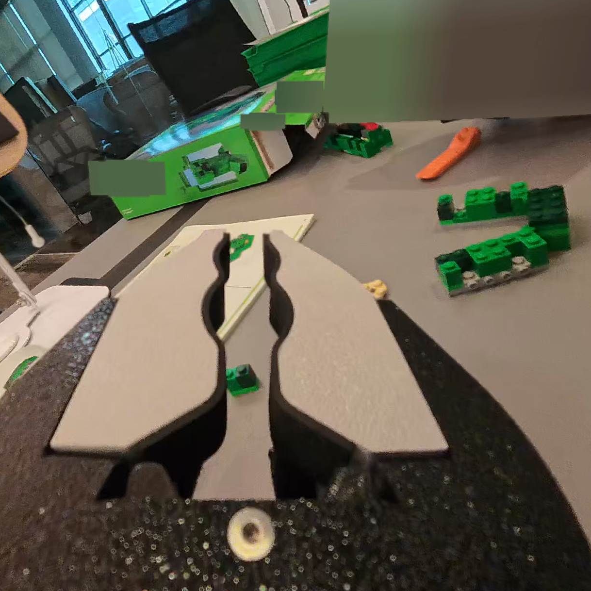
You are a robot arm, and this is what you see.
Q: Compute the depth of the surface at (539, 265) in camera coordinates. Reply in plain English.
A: The surface at (539, 265) sits about 8.3 in away.
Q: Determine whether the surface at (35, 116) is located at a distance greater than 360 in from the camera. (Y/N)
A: N
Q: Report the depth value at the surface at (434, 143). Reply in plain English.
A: 14.9 in.
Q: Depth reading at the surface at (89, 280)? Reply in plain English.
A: The surface at (89, 280) sits about 17.5 in away.
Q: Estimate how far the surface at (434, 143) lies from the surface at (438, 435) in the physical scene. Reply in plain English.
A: My estimate is 14.4 in.
